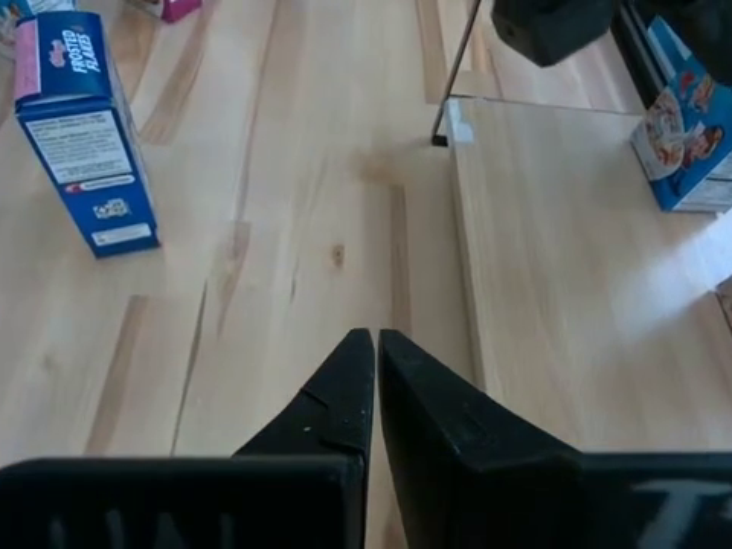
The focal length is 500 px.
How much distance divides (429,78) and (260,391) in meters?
0.320

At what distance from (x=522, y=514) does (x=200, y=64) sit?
45.4 cm

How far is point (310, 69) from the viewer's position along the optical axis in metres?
0.435

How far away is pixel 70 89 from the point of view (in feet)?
0.702

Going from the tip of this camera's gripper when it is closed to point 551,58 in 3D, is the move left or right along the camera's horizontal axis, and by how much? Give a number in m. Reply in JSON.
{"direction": "right", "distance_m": 0.073}

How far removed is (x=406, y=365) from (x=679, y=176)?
0.312m

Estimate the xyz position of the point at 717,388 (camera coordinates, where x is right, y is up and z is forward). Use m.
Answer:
(0.185, -0.060, 0.270)

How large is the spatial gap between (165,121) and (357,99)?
15.8 centimetres

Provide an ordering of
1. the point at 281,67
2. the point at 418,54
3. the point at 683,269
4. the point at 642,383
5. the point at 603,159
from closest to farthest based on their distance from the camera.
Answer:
the point at 642,383, the point at 683,269, the point at 603,159, the point at 281,67, the point at 418,54

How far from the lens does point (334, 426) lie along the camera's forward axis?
2.51 inches

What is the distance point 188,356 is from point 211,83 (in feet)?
0.804

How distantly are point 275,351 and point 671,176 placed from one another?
0.274m

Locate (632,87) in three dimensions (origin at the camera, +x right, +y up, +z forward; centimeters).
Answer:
(25.2, 17.8, 48.3)

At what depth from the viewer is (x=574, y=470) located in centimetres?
3.7

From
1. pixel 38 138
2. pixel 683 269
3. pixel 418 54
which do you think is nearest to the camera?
pixel 38 138

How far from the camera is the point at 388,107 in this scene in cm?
42.1

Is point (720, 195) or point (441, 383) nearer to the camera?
point (441, 383)

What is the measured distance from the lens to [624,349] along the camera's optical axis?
0.900ft

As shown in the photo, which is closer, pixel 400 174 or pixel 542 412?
pixel 542 412

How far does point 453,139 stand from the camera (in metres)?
0.346

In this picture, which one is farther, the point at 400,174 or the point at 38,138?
the point at 400,174

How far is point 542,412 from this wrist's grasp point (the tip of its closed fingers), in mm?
169

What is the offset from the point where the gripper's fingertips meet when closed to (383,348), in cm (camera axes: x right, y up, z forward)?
(-0.1, 0.4, -1.5)

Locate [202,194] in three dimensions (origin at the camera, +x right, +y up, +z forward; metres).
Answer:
(-0.117, 0.057, 0.345)

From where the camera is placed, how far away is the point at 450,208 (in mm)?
370

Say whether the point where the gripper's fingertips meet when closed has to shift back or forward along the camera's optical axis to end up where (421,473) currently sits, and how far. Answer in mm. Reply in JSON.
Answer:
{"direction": "back", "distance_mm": 36}

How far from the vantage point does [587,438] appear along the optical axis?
245 mm
